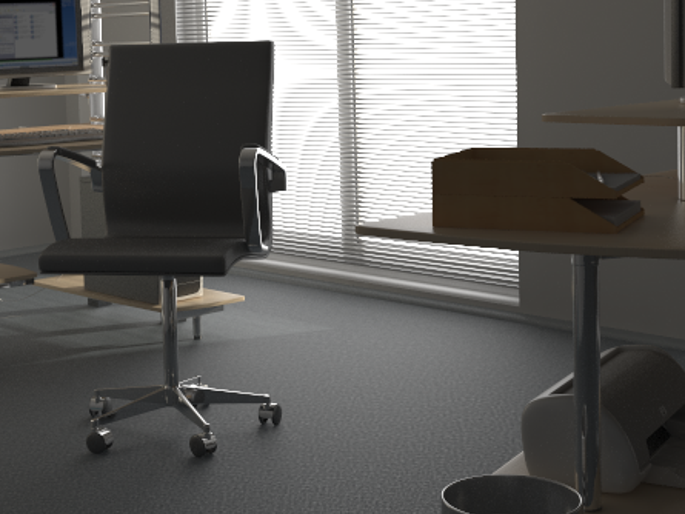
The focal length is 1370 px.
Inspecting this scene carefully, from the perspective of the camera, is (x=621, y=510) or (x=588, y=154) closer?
(x=621, y=510)

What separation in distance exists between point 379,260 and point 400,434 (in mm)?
1947

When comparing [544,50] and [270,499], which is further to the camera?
[544,50]

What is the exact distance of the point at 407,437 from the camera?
365 centimetres

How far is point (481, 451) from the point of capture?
3532mm

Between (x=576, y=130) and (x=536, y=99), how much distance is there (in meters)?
0.19

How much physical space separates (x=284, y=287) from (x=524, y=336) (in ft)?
4.24

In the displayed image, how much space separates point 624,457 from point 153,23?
9.97 feet

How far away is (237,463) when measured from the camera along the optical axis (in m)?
3.44

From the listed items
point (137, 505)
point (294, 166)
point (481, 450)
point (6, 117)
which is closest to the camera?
point (137, 505)

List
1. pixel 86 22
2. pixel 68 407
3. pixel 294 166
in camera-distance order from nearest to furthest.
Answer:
1. pixel 68 407
2. pixel 86 22
3. pixel 294 166

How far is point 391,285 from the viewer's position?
5.46 m

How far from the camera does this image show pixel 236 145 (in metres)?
3.77

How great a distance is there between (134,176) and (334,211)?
212cm

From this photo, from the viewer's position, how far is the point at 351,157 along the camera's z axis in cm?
558

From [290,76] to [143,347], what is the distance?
5.63 ft

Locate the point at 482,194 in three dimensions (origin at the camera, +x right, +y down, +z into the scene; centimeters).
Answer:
(23, -11, 232)

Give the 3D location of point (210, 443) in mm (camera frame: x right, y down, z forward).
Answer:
(-337, 473, 3493)

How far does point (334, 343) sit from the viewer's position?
4710 millimetres

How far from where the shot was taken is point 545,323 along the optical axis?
4.92 meters

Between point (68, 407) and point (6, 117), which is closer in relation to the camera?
point (68, 407)

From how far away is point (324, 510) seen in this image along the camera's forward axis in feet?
10.2

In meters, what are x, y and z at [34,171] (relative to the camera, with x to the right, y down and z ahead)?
(-1.54, -0.42, 6.73)
